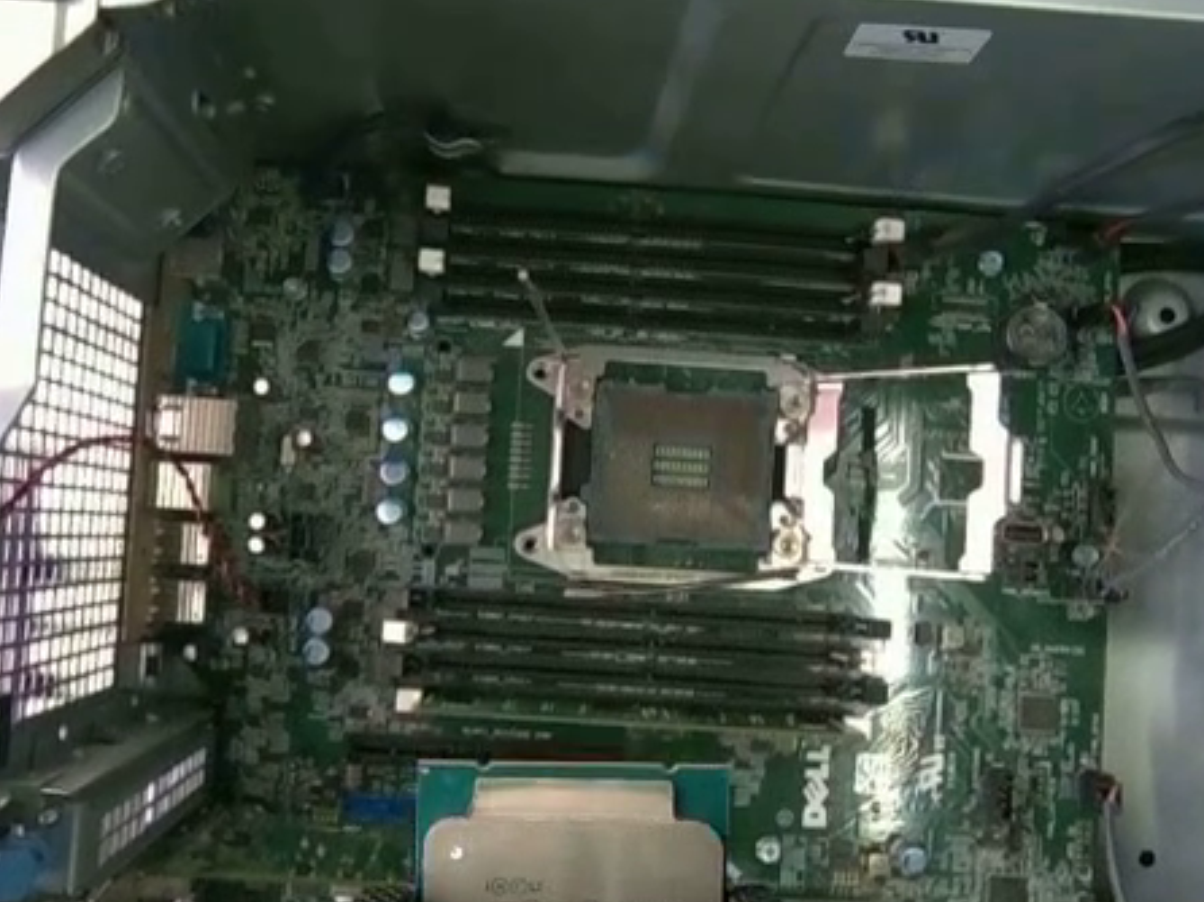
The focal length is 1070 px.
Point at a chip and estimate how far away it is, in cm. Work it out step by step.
Location: (684, 460)
Opposite edges: (591, 462), (772, 471)
Size in the image = √((772 − 591)² + (471 − 462)²) = 181 px
Physical size ≈ 5.8 cm
Distance = focal length × physical size / size in the image = 1070 × 5.8 / 181 = 34.3 cm
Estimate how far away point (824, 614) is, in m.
0.340
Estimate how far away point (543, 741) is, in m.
0.341
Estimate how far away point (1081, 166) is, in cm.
30.8
